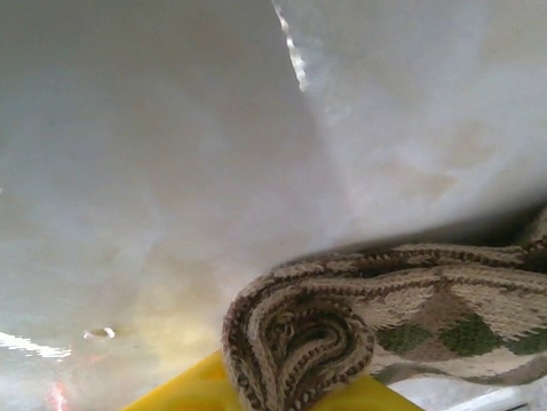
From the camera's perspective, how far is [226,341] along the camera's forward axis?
78mm

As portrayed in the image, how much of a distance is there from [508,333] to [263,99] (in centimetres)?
6.7

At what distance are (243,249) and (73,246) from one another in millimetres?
25

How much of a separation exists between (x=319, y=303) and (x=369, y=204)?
0.02 metres

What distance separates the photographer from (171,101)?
48 mm

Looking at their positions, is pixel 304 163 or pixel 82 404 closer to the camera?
pixel 304 163

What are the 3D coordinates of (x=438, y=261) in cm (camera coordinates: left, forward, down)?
(-3.1, 8.3, 1.0)

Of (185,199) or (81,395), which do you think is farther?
(81,395)

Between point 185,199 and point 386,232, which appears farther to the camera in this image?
point 386,232

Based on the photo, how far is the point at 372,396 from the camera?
73mm

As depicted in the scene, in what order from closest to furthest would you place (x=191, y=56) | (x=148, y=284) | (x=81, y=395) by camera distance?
1. (x=191, y=56)
2. (x=148, y=284)
3. (x=81, y=395)

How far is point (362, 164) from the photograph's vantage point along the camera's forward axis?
6.4 cm

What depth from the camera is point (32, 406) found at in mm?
100

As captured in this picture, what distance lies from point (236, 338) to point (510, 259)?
5.4 cm

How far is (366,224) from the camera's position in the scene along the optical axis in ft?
0.25

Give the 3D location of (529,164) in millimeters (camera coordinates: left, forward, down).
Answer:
(-43, 75, -7)

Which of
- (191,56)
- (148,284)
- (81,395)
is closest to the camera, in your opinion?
(191,56)

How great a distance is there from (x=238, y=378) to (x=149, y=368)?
0.114 feet

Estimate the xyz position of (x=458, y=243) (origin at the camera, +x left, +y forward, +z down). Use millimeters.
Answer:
(-37, 91, 8)

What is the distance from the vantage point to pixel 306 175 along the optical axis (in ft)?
0.20

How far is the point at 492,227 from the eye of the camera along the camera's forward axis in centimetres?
8.9

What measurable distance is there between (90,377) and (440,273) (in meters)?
0.07

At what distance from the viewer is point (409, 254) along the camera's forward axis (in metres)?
0.08
